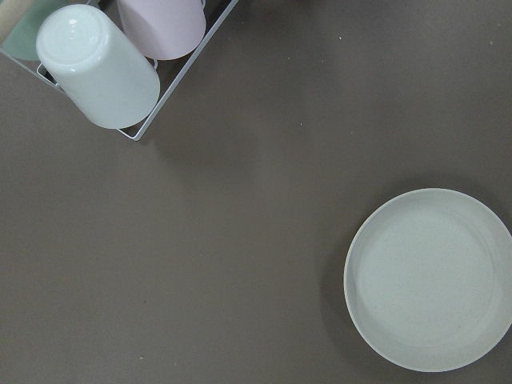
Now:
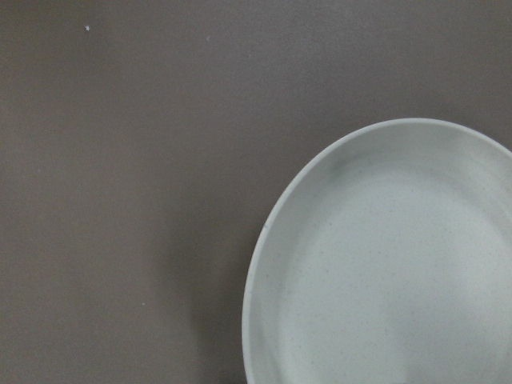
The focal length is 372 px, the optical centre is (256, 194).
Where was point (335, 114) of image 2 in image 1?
[398, 184]
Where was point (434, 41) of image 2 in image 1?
[464, 153]
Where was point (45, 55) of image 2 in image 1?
[278, 143]
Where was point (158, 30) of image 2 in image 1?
[325, 136]
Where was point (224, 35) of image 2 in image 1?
[353, 141]
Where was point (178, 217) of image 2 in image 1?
[317, 218]
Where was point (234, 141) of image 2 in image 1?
[347, 190]
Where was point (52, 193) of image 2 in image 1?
[272, 199]
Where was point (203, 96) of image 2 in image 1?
[338, 168]
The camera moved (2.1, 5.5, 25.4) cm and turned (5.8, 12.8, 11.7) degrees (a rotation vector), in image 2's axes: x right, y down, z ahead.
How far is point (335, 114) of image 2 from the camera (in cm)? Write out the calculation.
Same point in image 1: (398, 184)
Lens distortion: small
With the camera's turn undone = (398, 184) rotated by (-5.8, -12.8, -11.7) degrees = (308, 202)
Parallax in y = 202 - 114 = 88 px
Pixels from centre = 202 - 194 = 8 px
Depth = (focal length × move down - pixels from centre × move ahead) / parallax = (372 × 5.5 - 8 × 25.4) / 88 = (2046 - 203.2) / 88 = 1842.8 / 88 = 20.9 cm
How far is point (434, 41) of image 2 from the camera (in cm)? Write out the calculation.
Same point in image 1: (464, 153)
Lens distortion: small
With the camera's turn undone = (464, 153) rotated by (-5.8, -12.8, -11.7) degrees = (357, 163)
Parallax in y = 163 - 41 = 122 px
Pixels from centre = 163 - 194 = -31 px
Depth = (focal length × move down - pixels from centre × move ahead) / parallax = (372 × 5.5 - (-31) × 25.4) / 122 = (2046 - (-787.4)) / 122 = 2833.4 / 122 = 23.2 cm
